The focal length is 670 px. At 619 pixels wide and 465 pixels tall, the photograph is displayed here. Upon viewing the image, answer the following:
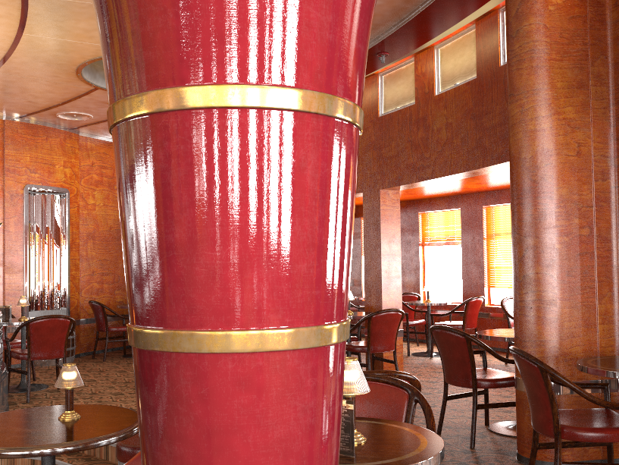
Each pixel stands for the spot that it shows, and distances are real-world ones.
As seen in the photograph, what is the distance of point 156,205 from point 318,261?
17 cm

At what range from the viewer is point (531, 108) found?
4.16 metres

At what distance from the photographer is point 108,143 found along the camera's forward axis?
33.2 ft

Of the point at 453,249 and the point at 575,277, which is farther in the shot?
the point at 453,249

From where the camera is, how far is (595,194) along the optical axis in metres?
4.15

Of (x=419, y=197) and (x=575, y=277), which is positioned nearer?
(x=575, y=277)

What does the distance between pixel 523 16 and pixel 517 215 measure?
124 cm

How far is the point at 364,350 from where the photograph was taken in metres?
6.55

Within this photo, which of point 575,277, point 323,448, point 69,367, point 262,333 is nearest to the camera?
point 262,333

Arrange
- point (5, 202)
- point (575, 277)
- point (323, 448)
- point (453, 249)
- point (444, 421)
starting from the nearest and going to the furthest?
point (323, 448), point (575, 277), point (444, 421), point (5, 202), point (453, 249)

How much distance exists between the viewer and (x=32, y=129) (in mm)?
8801

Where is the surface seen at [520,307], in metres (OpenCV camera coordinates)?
(1.32, 0.47, 4.20)

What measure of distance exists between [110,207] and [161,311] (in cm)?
989

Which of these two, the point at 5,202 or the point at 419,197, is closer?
the point at 5,202

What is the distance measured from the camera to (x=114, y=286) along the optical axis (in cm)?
1013

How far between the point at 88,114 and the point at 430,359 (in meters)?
5.40

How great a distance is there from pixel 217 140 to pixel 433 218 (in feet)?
33.1

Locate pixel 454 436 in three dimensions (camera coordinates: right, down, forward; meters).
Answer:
(1.05, 1.47, 4.84)

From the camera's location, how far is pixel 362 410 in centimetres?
264

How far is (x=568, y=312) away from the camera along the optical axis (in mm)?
4079

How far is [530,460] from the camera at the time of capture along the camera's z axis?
142 inches

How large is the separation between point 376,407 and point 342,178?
2097mm

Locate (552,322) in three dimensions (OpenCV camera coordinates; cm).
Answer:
(147, 55, 407)
